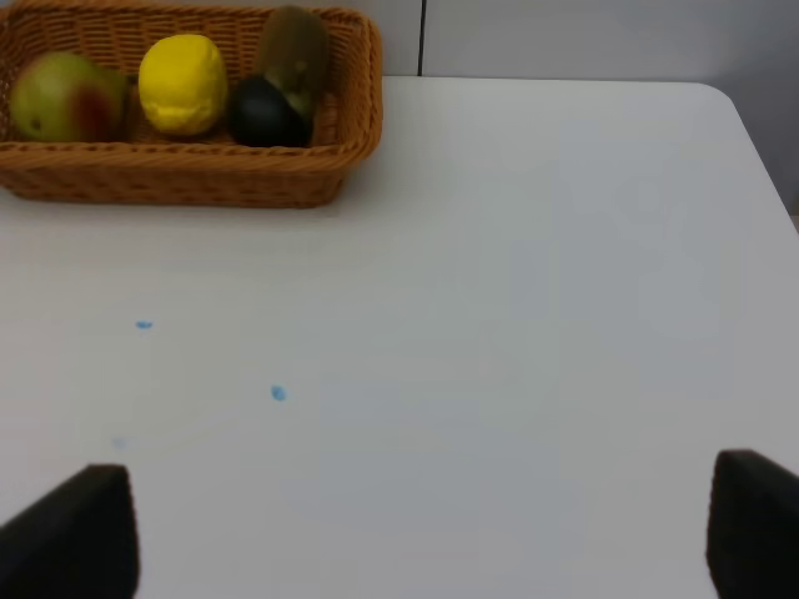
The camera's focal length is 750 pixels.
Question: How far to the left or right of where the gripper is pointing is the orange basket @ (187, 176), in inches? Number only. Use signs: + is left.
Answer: +6

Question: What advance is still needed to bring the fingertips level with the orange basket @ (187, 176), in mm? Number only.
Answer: 403

